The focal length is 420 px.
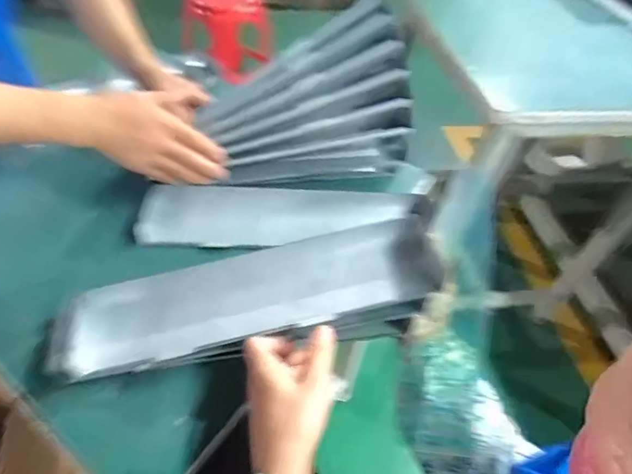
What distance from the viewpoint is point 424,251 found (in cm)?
39.8

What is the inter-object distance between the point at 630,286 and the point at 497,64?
0.720 metres

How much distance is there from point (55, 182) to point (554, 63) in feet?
3.399

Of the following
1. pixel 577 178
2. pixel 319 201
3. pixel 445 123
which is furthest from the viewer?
pixel 577 178

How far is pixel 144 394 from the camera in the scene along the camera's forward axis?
352 millimetres

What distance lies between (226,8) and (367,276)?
6.197 feet

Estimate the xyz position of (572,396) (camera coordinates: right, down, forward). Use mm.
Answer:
(751, 468, 1255)

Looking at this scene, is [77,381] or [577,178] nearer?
[77,381]

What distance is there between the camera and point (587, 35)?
96.1 centimetres

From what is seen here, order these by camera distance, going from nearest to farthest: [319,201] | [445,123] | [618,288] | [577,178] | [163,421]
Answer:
[163,421]
[319,201]
[618,288]
[445,123]
[577,178]

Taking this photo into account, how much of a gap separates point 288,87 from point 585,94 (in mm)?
879

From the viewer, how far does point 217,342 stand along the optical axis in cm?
36.0

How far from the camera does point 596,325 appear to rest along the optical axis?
1256 mm

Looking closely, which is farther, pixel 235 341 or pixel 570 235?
pixel 570 235

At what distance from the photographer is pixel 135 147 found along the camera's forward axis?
41.9 cm

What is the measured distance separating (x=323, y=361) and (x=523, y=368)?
3.979ft

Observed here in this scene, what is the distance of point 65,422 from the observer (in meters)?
0.333

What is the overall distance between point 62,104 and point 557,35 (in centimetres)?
99.6

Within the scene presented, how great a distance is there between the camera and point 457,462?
38.9cm

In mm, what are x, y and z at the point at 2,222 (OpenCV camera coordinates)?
(-362, -17, 468)

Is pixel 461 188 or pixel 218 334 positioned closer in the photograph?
pixel 218 334

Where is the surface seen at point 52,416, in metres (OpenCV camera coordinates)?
(-0.217, 0.147, 0.335)

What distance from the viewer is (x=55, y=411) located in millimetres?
336
